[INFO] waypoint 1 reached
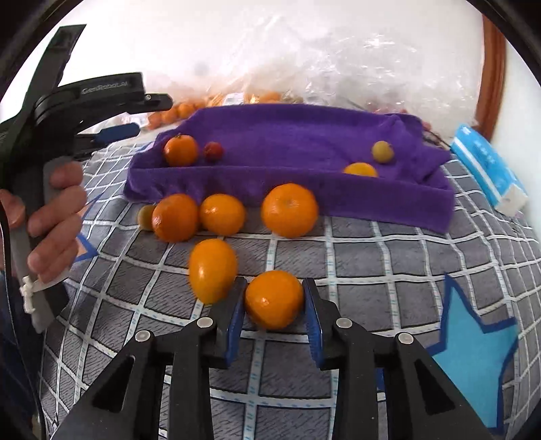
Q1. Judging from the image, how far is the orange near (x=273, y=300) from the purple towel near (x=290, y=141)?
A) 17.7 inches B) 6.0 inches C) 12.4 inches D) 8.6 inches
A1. D

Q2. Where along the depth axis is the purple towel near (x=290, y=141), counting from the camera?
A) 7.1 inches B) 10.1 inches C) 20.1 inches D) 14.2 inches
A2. B

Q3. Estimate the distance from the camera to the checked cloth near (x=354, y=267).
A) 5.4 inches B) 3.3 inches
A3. A

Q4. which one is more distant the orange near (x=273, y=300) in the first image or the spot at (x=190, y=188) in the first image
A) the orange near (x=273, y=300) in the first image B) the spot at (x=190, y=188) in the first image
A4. B

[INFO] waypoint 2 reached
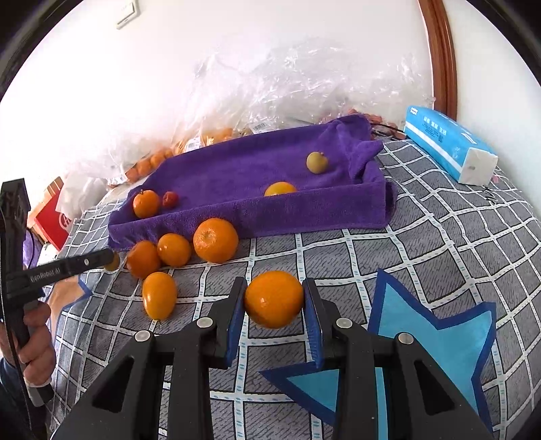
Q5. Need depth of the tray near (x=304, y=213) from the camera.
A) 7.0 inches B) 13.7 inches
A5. A

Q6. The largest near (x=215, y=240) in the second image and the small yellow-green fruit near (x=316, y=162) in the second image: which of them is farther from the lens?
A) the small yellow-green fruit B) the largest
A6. A

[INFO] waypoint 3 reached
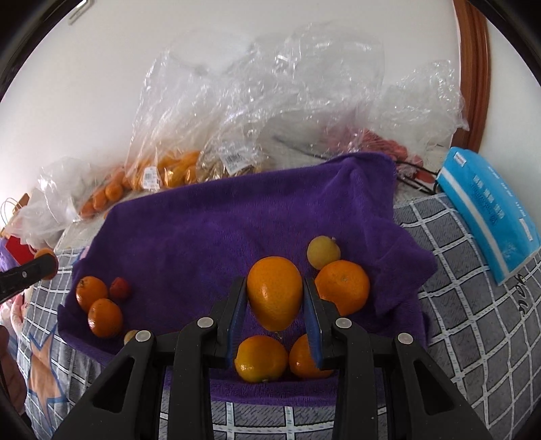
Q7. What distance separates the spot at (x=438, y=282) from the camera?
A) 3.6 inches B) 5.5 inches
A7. B

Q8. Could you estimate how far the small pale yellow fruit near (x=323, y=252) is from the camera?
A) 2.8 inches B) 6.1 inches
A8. B

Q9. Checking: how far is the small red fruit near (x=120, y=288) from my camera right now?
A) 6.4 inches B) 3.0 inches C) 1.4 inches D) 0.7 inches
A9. A

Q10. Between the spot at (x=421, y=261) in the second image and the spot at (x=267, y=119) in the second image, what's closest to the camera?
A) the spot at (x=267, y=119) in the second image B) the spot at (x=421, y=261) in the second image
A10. B

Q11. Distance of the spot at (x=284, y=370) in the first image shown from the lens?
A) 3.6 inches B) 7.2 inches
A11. A

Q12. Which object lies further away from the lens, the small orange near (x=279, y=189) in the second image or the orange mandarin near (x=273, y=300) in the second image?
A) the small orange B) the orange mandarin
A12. A

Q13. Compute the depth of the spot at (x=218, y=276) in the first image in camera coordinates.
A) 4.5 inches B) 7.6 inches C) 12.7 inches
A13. A

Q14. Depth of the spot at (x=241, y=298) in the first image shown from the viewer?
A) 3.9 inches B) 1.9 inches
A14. A

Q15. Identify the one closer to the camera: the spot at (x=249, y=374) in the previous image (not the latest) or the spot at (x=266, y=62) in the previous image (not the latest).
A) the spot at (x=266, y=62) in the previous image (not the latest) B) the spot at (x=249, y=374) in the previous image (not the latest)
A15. B

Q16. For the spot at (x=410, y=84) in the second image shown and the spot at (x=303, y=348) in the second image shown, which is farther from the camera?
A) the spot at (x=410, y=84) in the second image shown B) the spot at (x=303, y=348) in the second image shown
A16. A

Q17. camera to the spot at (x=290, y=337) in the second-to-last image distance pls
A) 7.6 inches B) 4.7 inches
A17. B

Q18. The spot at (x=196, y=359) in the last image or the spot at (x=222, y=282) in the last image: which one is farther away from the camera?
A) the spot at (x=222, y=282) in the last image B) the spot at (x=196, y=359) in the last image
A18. A

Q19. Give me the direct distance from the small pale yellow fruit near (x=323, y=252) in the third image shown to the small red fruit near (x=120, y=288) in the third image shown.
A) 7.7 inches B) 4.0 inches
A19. A

